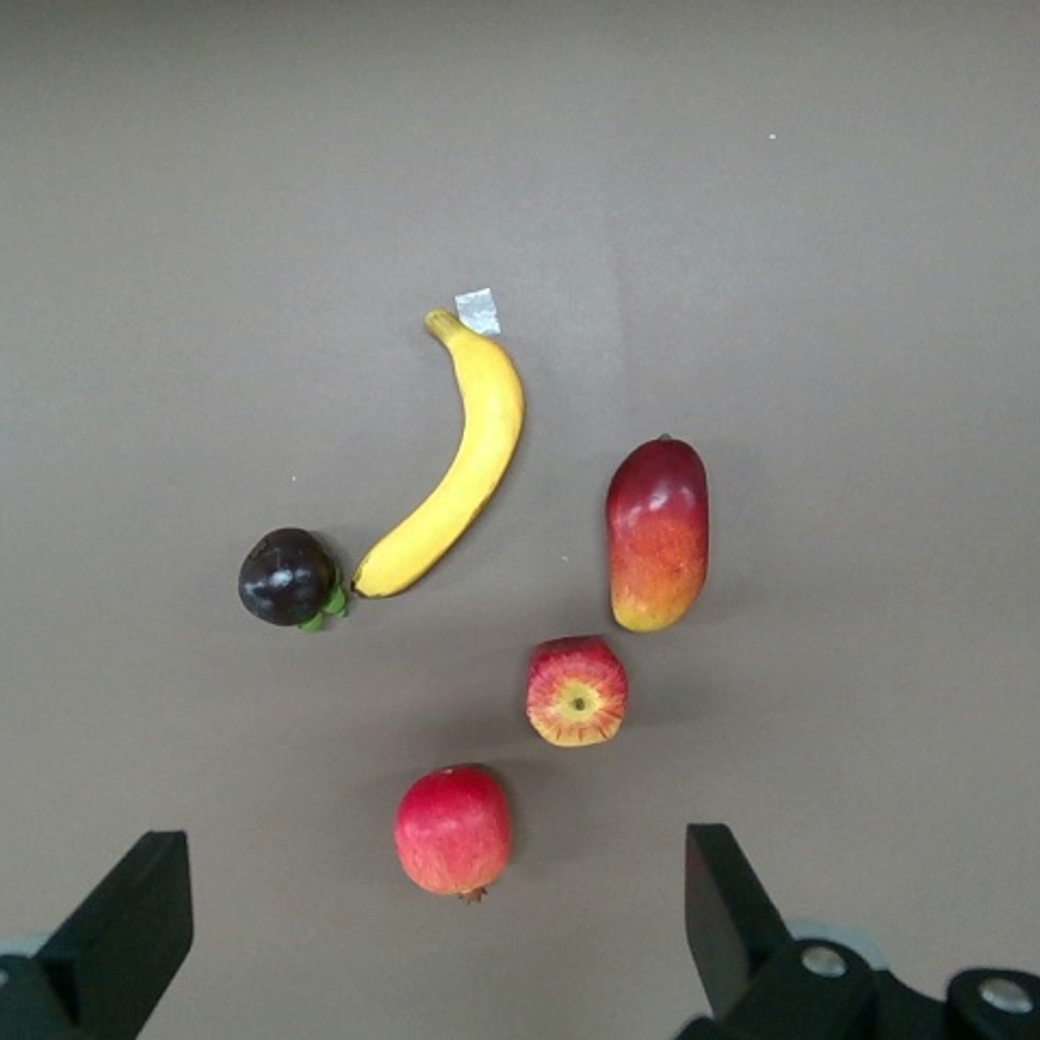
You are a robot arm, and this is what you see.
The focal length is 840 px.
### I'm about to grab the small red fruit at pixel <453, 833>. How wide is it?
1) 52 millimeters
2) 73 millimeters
2

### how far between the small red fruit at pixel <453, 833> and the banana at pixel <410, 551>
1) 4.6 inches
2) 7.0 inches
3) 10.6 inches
2

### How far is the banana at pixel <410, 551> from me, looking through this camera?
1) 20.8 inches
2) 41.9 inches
1

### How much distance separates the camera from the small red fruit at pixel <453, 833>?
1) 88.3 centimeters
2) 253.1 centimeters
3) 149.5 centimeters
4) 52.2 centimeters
4

